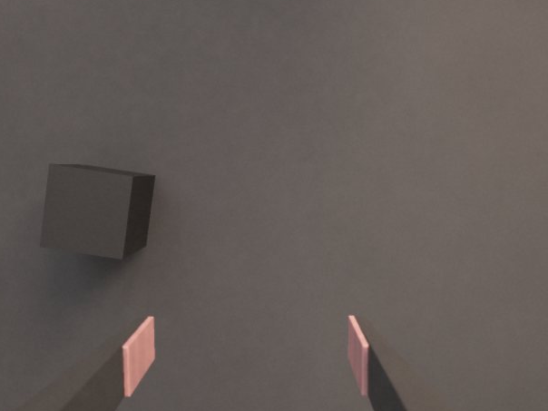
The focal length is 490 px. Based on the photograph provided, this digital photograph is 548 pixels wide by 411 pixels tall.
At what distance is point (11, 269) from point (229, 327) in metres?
0.126

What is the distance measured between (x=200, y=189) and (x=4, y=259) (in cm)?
11.6

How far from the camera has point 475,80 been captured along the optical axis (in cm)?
26.1

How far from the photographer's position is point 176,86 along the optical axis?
265mm

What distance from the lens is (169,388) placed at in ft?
0.913

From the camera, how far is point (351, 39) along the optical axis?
0.857 feet

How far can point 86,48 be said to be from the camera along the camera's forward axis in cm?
26.5

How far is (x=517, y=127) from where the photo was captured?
0.263 meters

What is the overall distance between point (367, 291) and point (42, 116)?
20.3 cm

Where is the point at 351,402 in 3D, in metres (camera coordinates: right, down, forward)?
(0.044, 0.112, 0.276)

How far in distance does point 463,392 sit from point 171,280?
17.6cm

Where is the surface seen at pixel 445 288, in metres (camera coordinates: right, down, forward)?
(0.095, 0.046, 0.270)

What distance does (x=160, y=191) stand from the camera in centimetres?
27.0

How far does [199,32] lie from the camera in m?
0.263

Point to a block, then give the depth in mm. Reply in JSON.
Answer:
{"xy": [96, 210], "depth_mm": 231}
